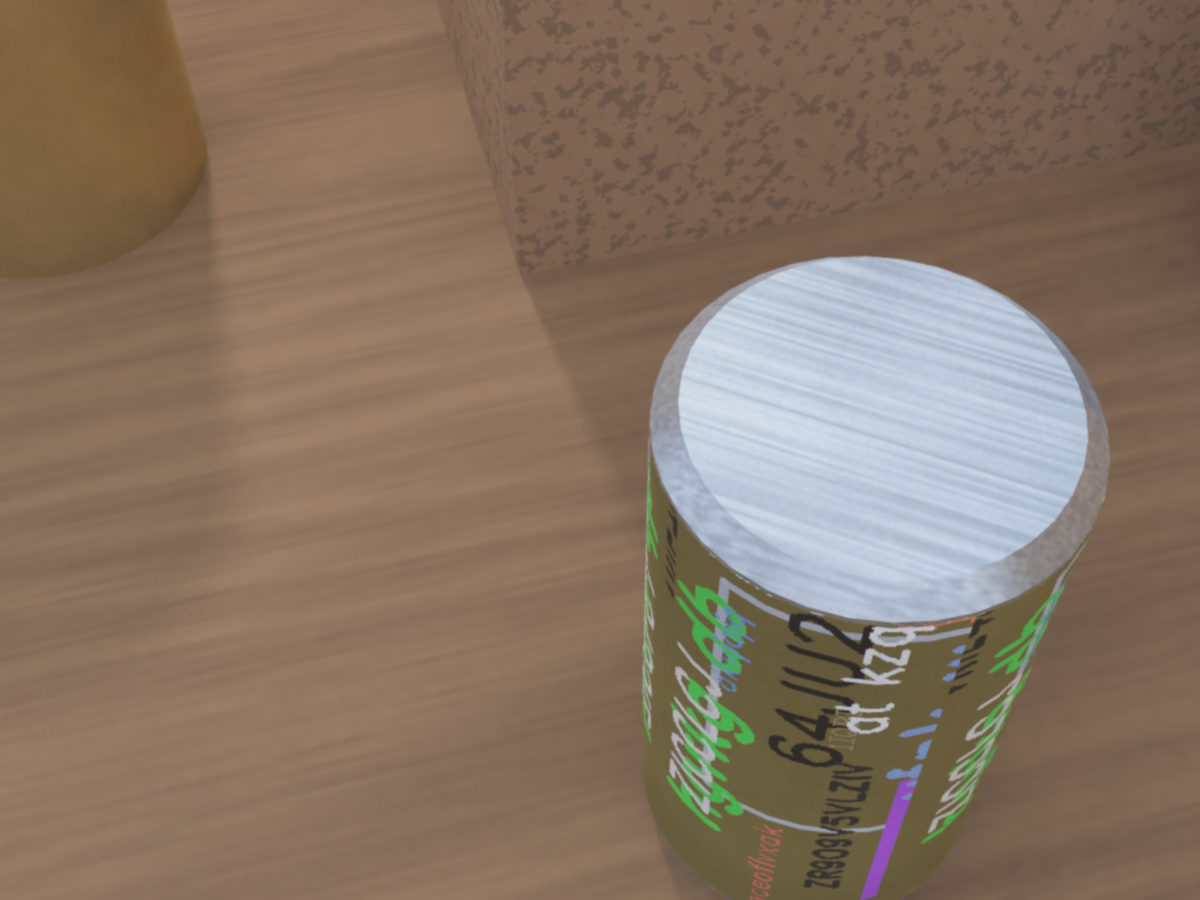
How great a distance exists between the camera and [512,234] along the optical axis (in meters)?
0.41

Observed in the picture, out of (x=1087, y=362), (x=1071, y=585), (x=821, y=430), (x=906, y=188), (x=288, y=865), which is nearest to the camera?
(x=821, y=430)

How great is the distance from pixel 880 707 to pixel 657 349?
6.88 inches

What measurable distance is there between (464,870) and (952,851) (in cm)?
9.7

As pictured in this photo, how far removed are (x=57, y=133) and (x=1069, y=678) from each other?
0.26m

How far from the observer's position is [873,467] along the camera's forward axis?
220 millimetres

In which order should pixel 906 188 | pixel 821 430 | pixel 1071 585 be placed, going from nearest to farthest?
1. pixel 821 430
2. pixel 1071 585
3. pixel 906 188

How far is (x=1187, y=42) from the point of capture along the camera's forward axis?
0.40 m

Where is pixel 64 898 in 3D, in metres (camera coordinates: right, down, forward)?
(-0.105, 0.088, 0.311)

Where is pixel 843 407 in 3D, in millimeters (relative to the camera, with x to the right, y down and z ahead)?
(35, -6, 227)

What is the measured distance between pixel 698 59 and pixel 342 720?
16.8 centimetres

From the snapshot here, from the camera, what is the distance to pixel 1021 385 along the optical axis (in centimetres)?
22.9

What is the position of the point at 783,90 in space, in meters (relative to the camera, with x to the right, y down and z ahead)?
(0.044, -0.086, 0.378)

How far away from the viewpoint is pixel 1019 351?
0.23 m

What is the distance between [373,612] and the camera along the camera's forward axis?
1.143ft

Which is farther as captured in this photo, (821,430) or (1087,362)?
(1087,362)

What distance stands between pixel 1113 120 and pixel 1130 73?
16 millimetres

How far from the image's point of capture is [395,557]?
1.170 feet

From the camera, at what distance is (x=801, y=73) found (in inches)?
14.77

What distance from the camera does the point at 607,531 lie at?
360mm

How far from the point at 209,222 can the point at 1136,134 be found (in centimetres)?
24.7

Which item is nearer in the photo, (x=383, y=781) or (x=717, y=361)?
(x=717, y=361)

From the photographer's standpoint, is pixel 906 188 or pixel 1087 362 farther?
pixel 906 188
